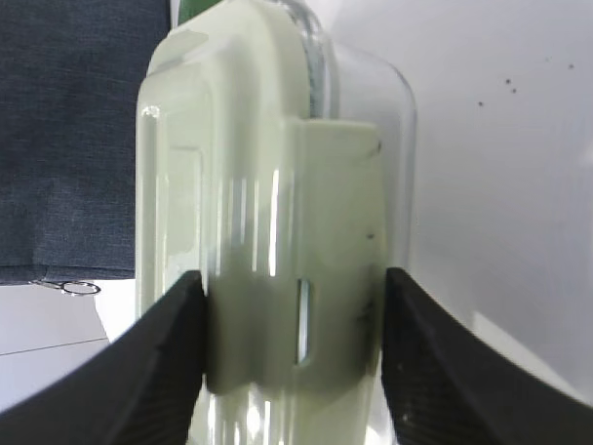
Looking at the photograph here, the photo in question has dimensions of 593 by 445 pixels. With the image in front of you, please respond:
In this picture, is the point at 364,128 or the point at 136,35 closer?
the point at 364,128

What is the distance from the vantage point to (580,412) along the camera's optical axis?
65 mm

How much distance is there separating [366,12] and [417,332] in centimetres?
10.7

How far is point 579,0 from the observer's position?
9.3 cm

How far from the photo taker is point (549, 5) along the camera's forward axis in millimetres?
98

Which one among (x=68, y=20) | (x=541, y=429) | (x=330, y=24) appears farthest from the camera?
(x=68, y=20)

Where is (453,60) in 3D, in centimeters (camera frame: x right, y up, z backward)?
(4.0, 4.2, -12.2)

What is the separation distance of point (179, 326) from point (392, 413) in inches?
2.04

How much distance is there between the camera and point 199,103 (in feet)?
0.38

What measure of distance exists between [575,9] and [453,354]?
7.1 cm

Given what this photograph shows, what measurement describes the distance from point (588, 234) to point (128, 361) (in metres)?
0.09

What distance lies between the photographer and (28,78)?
11.60 inches

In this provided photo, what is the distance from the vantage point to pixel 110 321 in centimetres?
66.3

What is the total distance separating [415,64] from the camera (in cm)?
13.4

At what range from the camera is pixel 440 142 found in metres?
0.13

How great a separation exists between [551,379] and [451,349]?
38 millimetres

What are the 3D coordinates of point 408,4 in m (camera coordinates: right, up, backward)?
(0.032, 0.062, -0.135)

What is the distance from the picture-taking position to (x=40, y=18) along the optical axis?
0.993ft

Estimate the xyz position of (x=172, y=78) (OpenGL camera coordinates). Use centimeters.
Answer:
(-3.4, 3.9, -13.0)

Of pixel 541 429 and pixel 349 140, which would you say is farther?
pixel 349 140

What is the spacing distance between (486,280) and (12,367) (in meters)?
1.36

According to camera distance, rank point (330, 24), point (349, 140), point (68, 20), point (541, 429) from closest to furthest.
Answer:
point (541, 429), point (349, 140), point (330, 24), point (68, 20)

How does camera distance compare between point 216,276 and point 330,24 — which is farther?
point 330,24
